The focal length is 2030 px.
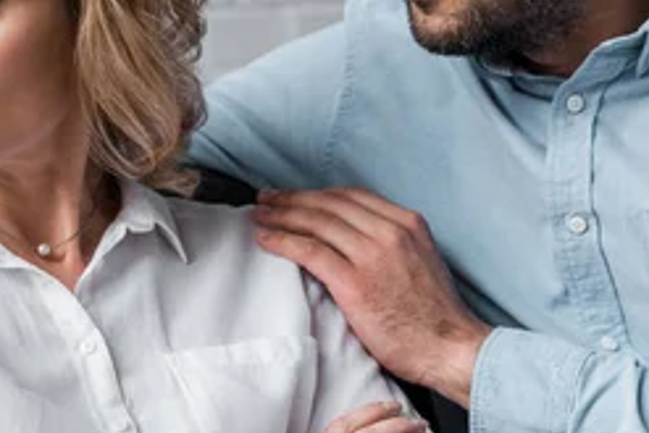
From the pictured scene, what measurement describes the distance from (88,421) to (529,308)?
0.47 m

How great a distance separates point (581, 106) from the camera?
1740 mm

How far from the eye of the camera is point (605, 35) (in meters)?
1.79

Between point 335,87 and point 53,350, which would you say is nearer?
point 53,350

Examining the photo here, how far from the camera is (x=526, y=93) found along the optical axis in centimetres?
179

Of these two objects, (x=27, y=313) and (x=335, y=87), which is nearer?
(x=27, y=313)

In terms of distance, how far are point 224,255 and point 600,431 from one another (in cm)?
33

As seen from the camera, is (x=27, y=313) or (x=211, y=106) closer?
(x=27, y=313)

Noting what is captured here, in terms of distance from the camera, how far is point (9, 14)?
4.88ft

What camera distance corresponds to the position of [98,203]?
162 centimetres

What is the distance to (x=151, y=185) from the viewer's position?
1657mm

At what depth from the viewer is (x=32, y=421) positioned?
1402 mm

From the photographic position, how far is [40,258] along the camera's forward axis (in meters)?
1.55

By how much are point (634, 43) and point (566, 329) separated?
249 millimetres

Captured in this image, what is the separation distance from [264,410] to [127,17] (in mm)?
316

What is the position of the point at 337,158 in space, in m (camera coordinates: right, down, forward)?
(0.01, -0.05, 1.83)

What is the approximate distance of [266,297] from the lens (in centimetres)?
159

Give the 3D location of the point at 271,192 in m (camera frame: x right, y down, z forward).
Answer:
(-0.04, -0.02, 1.73)

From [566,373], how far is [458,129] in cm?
29

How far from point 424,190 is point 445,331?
0.20 metres

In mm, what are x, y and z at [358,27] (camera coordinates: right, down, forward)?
(31, -174, 1873)
